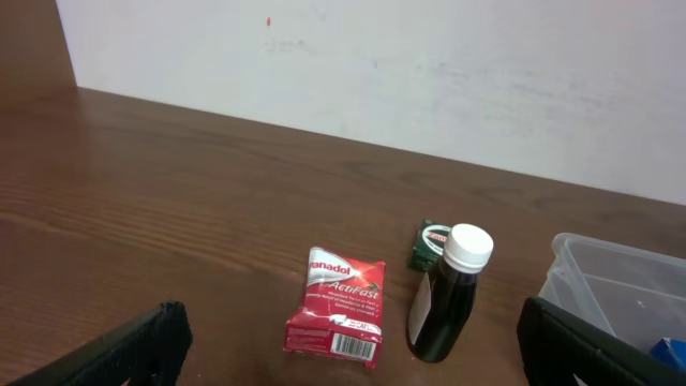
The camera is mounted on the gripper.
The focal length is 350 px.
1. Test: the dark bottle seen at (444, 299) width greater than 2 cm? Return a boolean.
true
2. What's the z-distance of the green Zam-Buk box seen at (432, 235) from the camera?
0.373 m
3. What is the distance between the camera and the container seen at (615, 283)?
0.287 m
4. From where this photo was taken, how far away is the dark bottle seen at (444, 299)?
0.240 m
